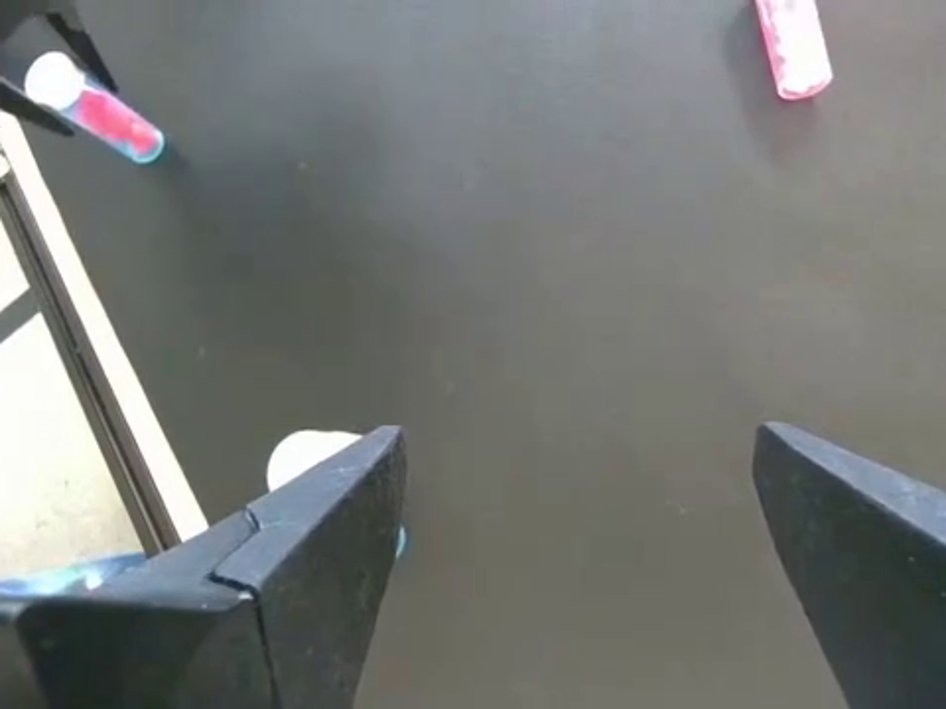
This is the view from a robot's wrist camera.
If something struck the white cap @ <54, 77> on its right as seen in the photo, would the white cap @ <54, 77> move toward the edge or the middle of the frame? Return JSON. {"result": "the edge"}
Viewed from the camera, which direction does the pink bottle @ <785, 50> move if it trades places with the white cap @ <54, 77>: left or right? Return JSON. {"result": "left"}
